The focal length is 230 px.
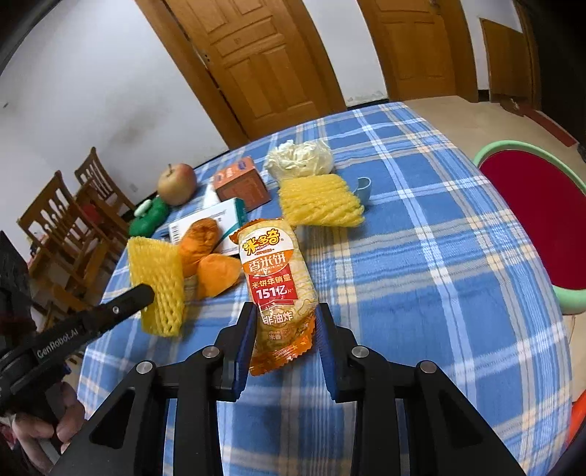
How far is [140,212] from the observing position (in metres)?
0.321

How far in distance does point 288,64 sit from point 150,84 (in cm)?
106.4

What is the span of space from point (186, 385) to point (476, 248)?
0.183 metres

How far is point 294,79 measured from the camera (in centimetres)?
140.3

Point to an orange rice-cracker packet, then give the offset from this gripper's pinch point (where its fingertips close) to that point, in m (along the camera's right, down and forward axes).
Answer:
[278,274], offset (-0.007, -0.023, -0.003)

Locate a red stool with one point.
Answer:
(538, 215)

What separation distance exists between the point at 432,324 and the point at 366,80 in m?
1.749

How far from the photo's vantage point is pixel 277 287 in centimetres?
12.2

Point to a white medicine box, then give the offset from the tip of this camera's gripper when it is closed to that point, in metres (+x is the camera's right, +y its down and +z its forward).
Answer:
(228, 214), offset (-0.052, -0.068, 0.060)

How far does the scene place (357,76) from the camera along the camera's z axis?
1.198 m

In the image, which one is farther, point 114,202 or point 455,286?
point 114,202

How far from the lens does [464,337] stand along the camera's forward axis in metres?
0.094

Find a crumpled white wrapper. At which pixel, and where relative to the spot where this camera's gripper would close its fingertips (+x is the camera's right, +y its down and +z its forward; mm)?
(298,157), offset (9, -125, 76)

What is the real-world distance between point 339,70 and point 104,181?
6.661ft

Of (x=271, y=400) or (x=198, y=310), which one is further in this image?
(x=198, y=310)

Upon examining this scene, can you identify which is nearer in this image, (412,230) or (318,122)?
(412,230)

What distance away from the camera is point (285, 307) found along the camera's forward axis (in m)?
0.117

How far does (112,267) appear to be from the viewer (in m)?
1.304

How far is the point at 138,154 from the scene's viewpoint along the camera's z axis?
157.8 cm

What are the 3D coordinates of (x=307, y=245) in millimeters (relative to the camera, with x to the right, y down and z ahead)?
(15, -4, 184)

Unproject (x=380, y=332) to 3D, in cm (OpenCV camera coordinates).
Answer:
(5.5, 4.9, 12.0)
